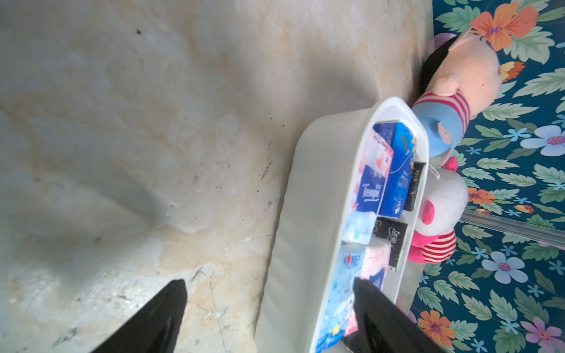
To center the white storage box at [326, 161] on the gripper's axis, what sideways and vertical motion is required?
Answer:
right 35 mm / up 37 mm
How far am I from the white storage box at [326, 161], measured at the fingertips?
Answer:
80 mm
